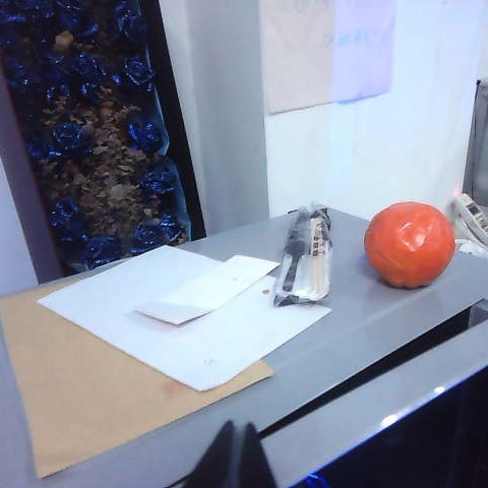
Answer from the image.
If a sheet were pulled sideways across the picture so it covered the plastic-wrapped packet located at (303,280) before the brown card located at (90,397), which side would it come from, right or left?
right
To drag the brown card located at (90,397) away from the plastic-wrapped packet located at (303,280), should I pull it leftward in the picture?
yes
